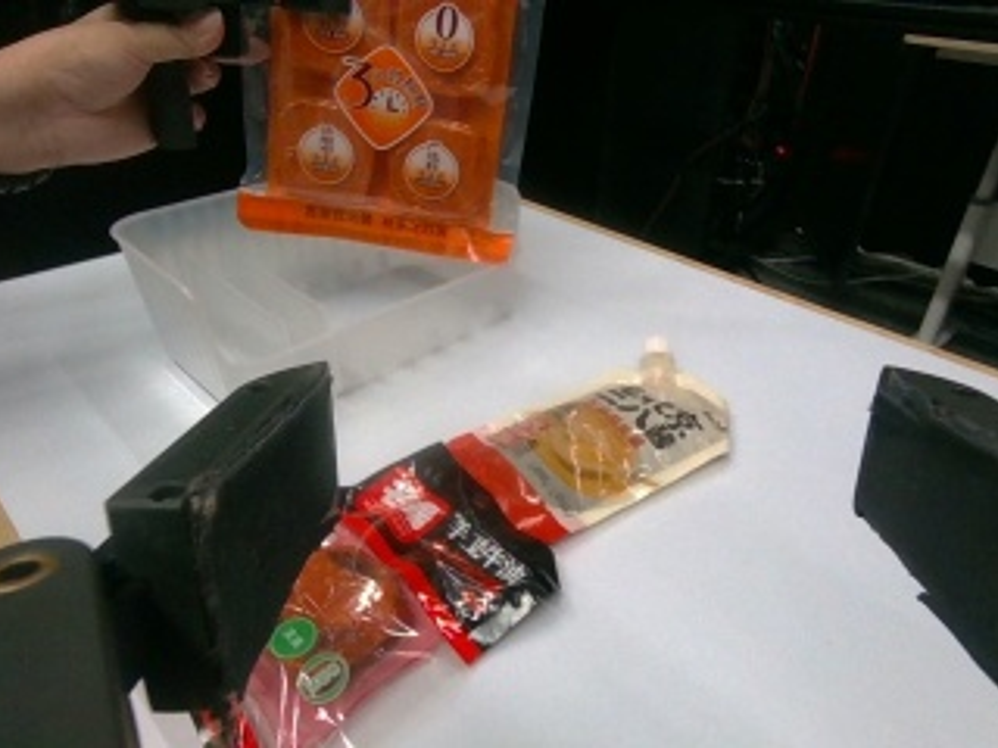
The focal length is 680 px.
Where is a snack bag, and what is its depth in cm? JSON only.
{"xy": [385, 123], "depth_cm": 43.3}
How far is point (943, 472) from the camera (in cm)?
7.8
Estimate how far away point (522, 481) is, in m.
0.341
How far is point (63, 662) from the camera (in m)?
0.050
